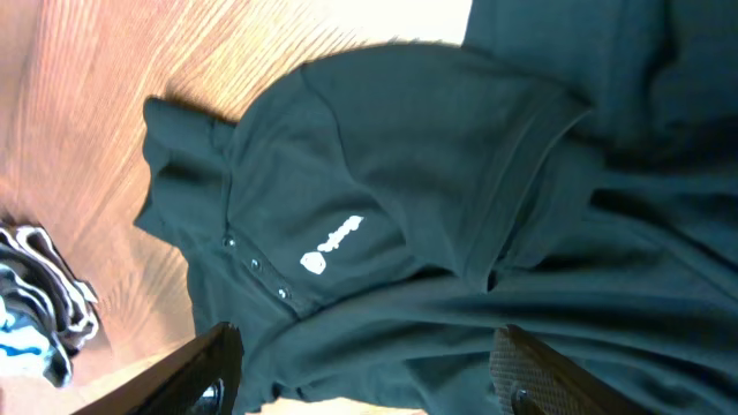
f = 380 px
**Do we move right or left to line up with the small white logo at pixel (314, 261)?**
Left

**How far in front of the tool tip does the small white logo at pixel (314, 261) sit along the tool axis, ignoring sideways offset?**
Around 21.1 cm

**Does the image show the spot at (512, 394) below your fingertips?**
Yes

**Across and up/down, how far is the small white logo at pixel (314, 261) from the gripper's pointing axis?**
4.7 cm left, then 11.2 cm down

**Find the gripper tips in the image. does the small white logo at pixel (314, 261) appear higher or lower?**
Higher

